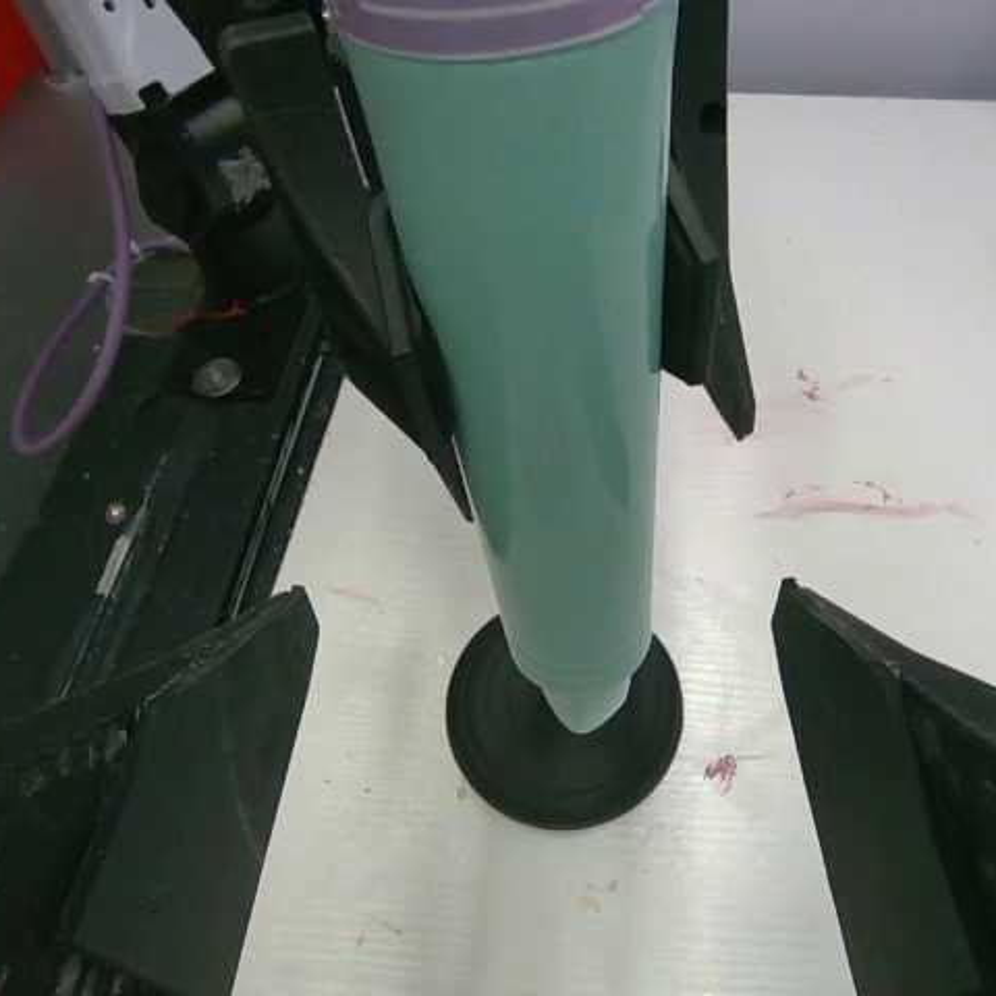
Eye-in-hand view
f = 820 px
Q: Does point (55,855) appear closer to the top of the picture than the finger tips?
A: no
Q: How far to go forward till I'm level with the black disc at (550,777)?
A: 0.06 metres
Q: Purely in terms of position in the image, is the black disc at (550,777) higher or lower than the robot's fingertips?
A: lower
